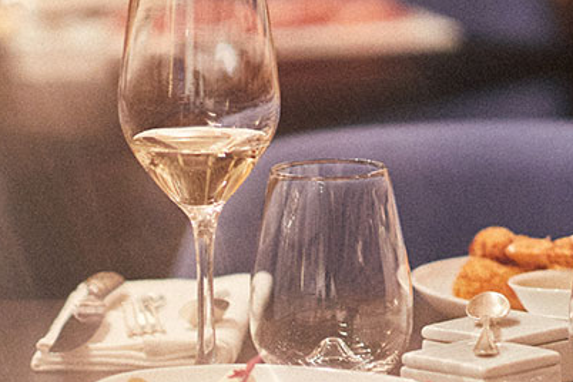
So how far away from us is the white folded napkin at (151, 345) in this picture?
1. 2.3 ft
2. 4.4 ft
2
